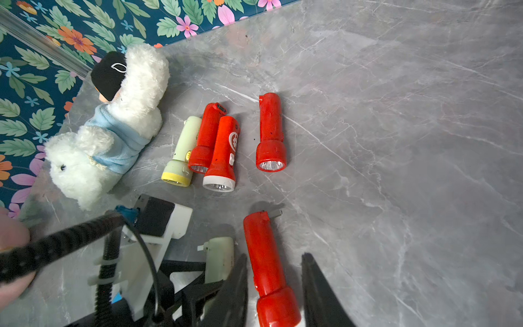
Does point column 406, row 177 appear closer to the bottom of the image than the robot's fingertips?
no

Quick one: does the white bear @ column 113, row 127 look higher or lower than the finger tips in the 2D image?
higher

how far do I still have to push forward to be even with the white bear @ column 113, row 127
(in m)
0.246 meters

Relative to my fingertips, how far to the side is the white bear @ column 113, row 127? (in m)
0.279 meters left

